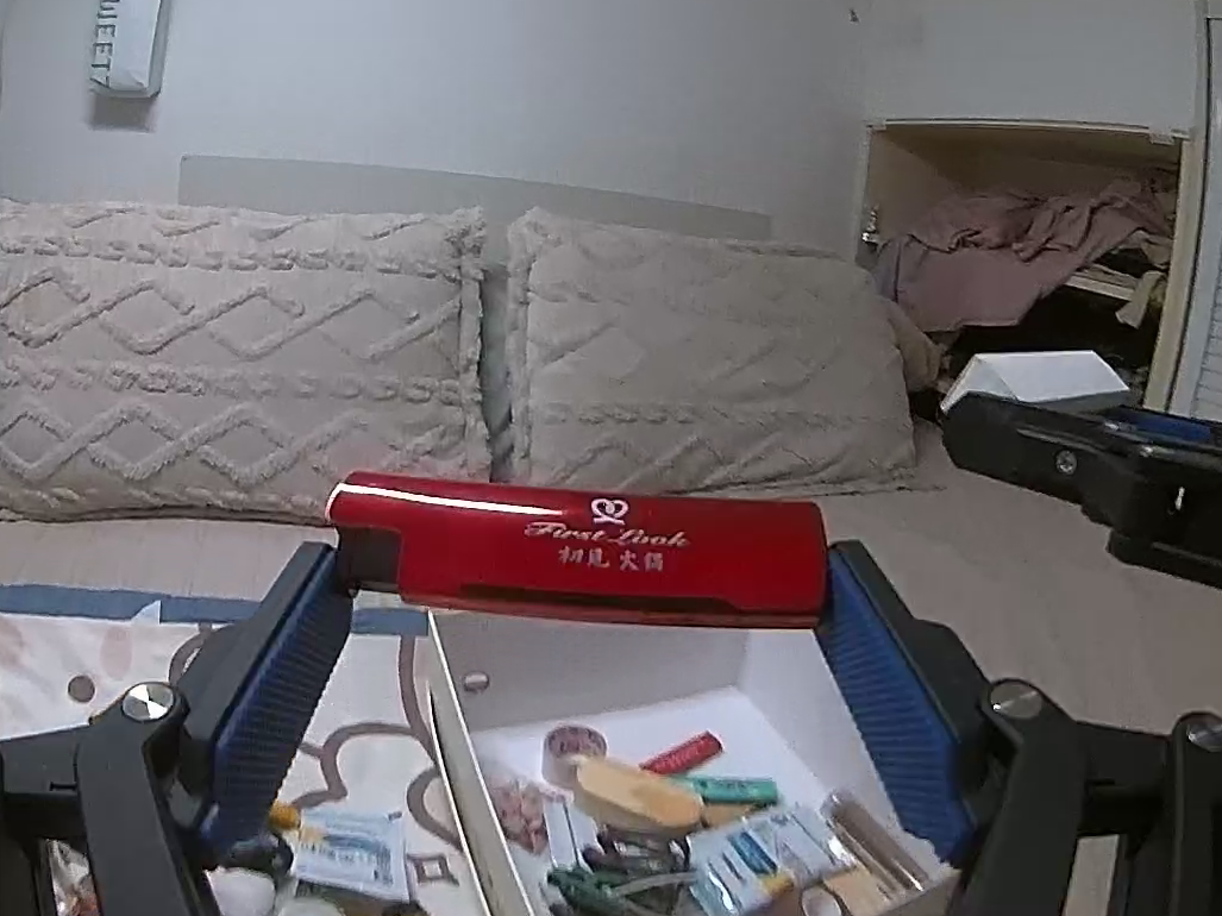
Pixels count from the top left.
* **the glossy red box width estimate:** 2.0 cm
